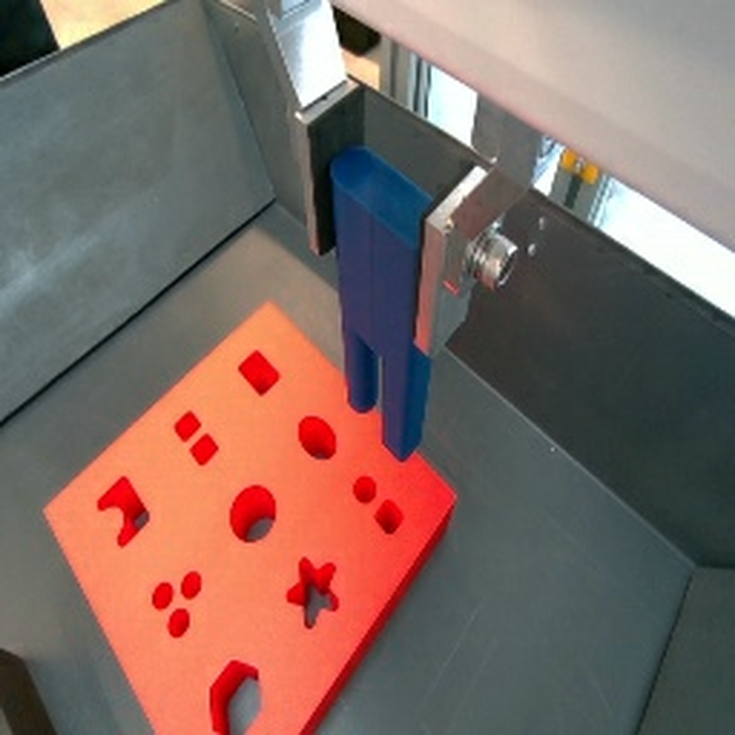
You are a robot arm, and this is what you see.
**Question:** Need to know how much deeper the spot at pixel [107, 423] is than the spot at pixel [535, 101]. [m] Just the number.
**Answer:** 0.361

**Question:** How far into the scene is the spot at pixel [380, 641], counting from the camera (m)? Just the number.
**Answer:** 0.345

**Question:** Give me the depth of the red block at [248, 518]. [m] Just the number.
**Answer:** 0.370

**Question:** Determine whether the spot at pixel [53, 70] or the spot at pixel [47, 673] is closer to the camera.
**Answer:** spot at pixel [47, 673]

